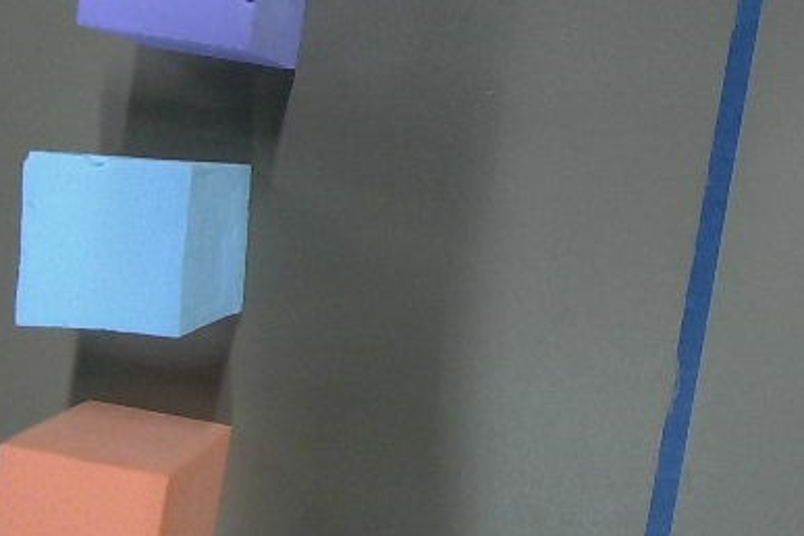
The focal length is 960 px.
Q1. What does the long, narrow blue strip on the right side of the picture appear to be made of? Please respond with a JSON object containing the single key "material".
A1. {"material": "tape"}

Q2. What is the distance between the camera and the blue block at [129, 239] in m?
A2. 0.311 m

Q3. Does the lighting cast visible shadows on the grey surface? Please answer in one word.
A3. Yes

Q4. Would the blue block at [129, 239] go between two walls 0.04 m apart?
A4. no

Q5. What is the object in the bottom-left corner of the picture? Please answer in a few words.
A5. An orange block

